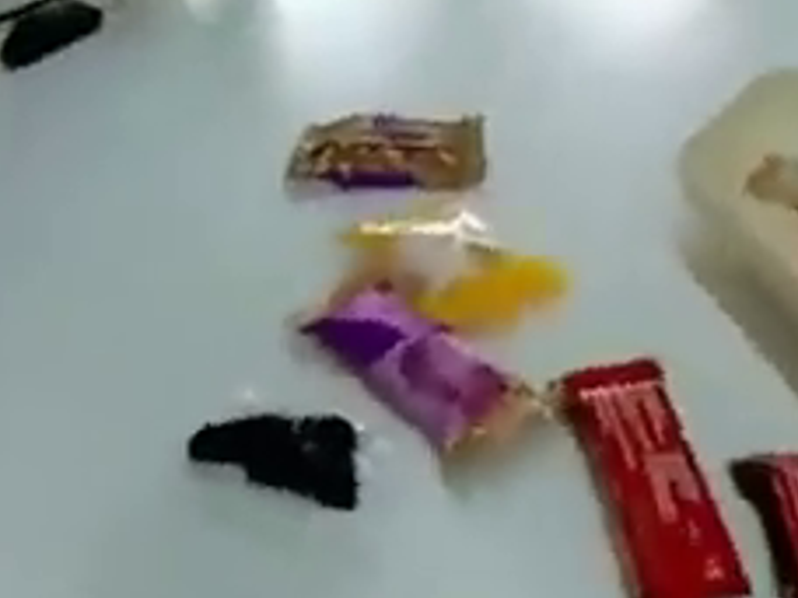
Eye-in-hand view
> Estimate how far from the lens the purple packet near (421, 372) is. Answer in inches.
I'd estimate 8.4 in.
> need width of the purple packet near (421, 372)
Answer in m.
About 0.028 m across.
